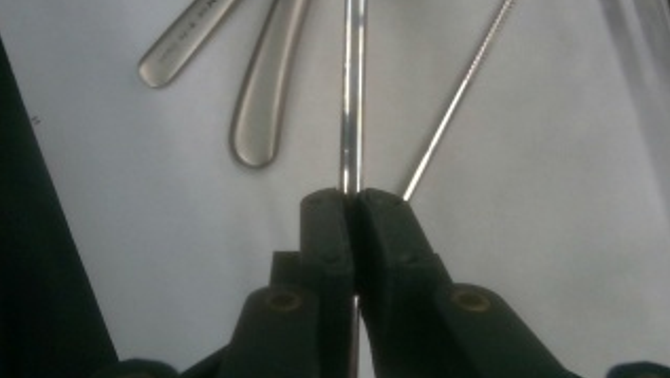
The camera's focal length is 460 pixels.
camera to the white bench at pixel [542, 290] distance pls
0.180 metres

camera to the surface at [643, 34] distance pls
0.185 metres

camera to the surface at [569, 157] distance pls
0.182 metres

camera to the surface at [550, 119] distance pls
0.181 metres

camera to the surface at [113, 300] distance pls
0.161 metres

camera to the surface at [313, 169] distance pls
0.170 metres

